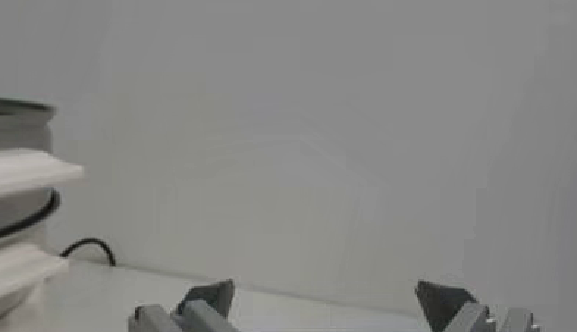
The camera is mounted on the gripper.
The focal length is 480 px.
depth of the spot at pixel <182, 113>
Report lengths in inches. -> Roughly 23.6 inches.
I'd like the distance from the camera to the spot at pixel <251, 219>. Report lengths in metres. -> Roughly 0.590 metres.
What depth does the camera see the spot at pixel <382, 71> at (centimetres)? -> Roughly 52.5 centimetres.
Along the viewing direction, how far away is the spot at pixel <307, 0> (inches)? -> Roughly 21.3 inches.
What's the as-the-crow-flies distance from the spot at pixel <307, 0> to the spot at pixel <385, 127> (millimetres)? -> Roughly 166 millimetres.
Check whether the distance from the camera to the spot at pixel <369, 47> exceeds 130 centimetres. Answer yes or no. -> No.
